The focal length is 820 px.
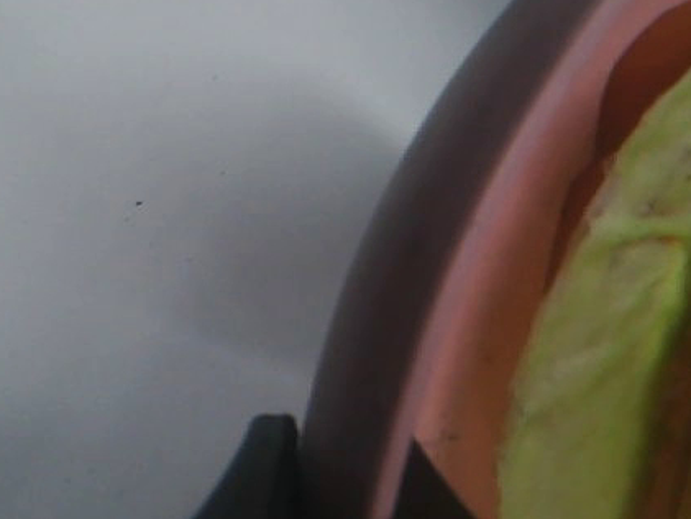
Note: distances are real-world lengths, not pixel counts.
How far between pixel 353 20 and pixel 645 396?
20.2 cm

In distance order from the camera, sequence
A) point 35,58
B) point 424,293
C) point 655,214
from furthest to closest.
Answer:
1. point 35,58
2. point 655,214
3. point 424,293

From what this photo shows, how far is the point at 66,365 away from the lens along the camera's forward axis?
0.248 metres

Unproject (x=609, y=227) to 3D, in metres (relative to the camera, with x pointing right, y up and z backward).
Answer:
(0.037, 0.005, -0.118)

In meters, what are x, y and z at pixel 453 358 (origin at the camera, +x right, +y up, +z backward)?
(0.016, -0.015, -0.120)

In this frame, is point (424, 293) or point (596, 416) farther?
point (596, 416)

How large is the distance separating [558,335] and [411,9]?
0.212 m

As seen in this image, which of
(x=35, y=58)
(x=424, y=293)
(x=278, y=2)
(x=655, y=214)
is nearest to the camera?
(x=424, y=293)

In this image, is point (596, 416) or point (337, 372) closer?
point (337, 372)

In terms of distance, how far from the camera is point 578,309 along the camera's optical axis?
119 millimetres

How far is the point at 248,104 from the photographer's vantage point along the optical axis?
269 millimetres

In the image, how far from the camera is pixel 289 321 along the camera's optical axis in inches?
11.76

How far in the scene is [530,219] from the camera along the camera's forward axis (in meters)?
0.122

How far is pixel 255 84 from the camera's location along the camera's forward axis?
0.881 feet

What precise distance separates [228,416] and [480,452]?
0.181 meters

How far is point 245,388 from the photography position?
11.51 inches

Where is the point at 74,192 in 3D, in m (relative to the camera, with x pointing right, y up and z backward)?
(-0.079, 0.019, -0.238)

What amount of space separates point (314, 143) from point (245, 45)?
43 millimetres

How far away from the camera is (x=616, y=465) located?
12.1cm

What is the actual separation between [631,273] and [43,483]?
0.657ft

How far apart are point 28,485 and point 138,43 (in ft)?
0.451

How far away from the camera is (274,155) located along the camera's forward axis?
0.279m

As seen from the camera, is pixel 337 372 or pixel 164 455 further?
pixel 164 455
